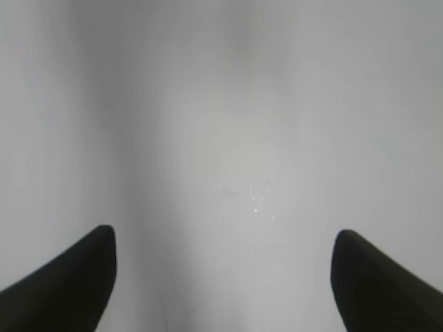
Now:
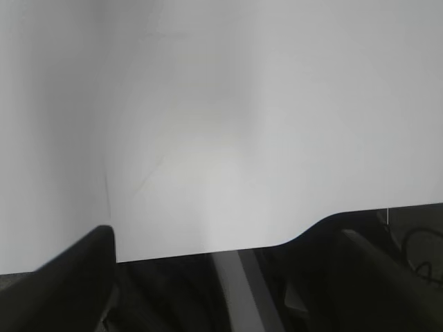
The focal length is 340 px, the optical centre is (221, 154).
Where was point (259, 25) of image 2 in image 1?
[295, 190]
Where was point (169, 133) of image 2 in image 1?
[216, 277]
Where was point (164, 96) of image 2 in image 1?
[212, 249]
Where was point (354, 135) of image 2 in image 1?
hidden
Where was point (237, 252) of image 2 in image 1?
out of view
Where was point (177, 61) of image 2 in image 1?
[223, 222]
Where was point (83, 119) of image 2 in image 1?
[144, 270]
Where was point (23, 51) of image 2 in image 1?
[95, 222]
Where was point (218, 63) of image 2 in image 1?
[259, 221]
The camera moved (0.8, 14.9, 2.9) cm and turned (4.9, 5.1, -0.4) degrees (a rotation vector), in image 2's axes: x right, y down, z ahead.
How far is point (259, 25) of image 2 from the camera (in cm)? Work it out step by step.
In image 1: (295, 190)
Lens distortion: small
With the camera's turn undone = (295, 190) rotated by (-4.9, -5.1, 0.4) degrees = (264, 219)
Disparity in y = 219 − 25 = 194 px
Pixels from centre = 219 − 154 = 65 px
Depth = (focal length × move down − pixels from centre × move ahead) / disparity = (340 × 14.9 − 65 × 2.9) / 194 = (5066 − 188.5) / 194 = 4877.5 / 194 = 25.1 cm
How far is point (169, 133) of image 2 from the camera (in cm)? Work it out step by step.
In image 1: (216, 277)
Lens distortion: small
With the camera's turn undone = (216, 277) rotated by (-4.9, -5.1, 0.4) degrees = (184, 312)
Disparity in y = 312 − 133 = 179 px
Pixels from centre = 312 − 154 = 158 px
Depth = (focal length × move down − pixels from centre × move ahead) / disparity = (340 × 14.9 − 158 × 2.9) / 179 = (5066 − 458.2) / 179 = 4607.8 / 179 = 25.7 cm
